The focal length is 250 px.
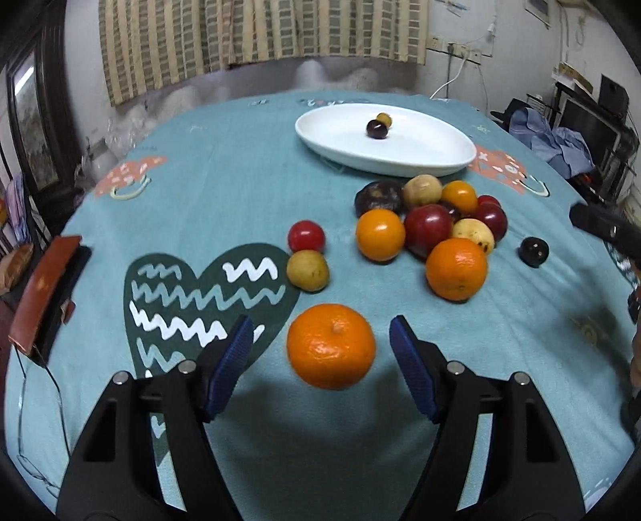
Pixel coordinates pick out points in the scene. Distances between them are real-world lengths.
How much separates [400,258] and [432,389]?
0.127 meters

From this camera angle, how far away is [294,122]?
1.263ft

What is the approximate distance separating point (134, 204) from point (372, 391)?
314mm

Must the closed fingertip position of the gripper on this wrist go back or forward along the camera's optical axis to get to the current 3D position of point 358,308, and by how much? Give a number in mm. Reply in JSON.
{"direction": "forward", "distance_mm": 25}

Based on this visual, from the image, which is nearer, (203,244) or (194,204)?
(203,244)

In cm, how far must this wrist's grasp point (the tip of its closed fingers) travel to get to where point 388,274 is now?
6.8

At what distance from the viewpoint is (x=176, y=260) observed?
0.180 m

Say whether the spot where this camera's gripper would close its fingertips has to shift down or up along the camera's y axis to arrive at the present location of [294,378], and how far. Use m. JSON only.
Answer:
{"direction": "down", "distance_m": 0.034}

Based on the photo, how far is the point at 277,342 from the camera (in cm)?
13.7

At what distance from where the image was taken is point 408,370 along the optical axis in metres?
0.088

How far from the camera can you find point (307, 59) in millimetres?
818

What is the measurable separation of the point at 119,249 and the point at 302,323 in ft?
0.691

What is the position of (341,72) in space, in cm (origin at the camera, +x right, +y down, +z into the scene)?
(9.4, -81.2, 87.7)

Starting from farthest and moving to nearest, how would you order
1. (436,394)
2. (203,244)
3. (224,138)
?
(224,138)
(203,244)
(436,394)

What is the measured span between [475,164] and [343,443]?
372mm

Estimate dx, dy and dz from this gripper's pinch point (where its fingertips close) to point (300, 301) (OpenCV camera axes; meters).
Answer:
(-0.012, -0.004, 0.028)

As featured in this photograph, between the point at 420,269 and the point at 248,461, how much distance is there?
0.560 ft

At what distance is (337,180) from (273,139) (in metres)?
0.153

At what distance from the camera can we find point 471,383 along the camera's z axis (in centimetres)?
6.2

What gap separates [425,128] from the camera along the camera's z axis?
0.353m

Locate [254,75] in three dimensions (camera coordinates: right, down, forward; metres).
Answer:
(-0.286, -0.787, 0.844)

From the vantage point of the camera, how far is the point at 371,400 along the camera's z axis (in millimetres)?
114

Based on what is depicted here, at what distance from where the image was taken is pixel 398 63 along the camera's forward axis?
0.837m

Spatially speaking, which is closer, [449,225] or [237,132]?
[449,225]

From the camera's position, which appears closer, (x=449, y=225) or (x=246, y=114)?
(x=449, y=225)

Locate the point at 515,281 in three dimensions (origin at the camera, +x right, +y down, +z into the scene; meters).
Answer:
(0.167, 0.023, 0.160)

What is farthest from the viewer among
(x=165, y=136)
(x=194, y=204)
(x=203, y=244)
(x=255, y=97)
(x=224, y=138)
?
(x=255, y=97)
